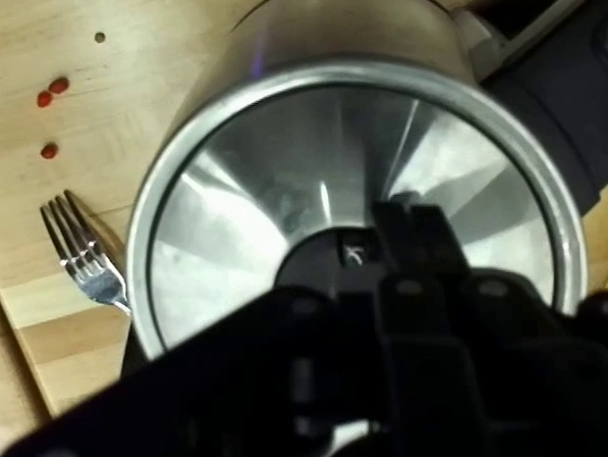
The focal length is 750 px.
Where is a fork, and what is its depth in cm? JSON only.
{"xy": [85, 259], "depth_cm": 42.4}
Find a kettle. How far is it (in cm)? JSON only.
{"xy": [478, 108], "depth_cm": 17.2}
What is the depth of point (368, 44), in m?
0.18
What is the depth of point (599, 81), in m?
0.18
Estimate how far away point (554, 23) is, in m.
0.19
